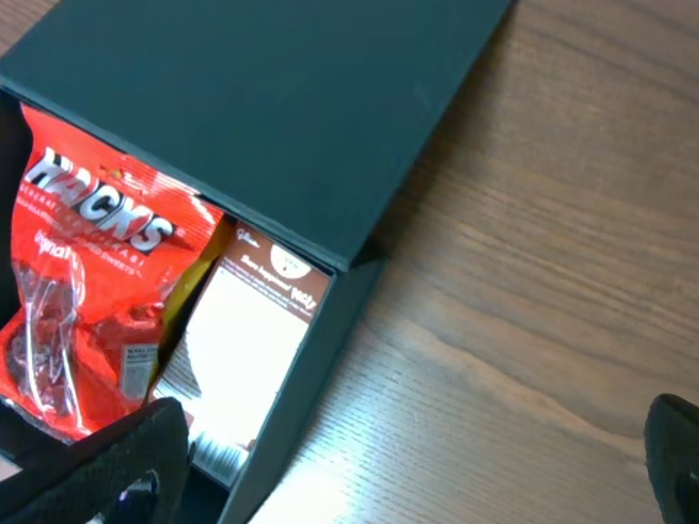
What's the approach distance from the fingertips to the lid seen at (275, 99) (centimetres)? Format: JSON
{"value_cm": 16.0}
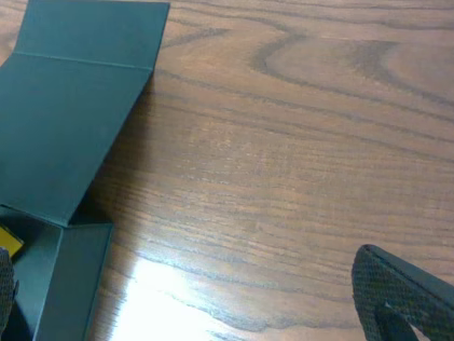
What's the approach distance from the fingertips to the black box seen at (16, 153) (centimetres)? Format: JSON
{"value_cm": 23.7}
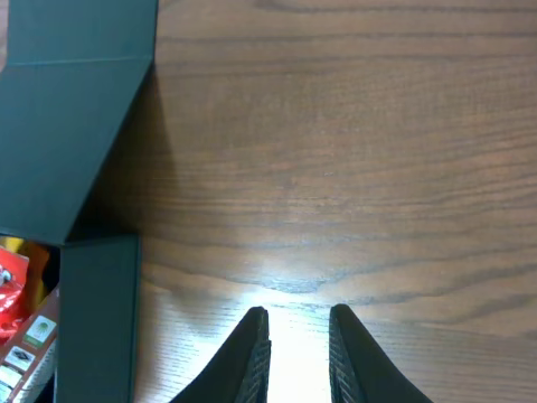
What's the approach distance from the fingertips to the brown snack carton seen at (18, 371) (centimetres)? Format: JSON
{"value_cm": 11.5}
